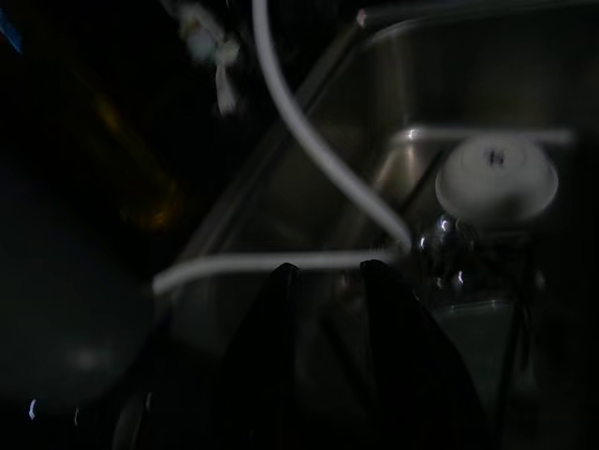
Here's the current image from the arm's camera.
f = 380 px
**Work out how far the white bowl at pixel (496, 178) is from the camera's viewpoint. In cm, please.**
49.0

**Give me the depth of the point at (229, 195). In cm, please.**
37.0

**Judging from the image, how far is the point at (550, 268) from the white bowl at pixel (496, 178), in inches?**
5.0

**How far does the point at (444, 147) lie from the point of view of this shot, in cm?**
59.0

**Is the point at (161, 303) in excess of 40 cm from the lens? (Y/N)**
N

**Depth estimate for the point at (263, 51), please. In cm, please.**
27.2

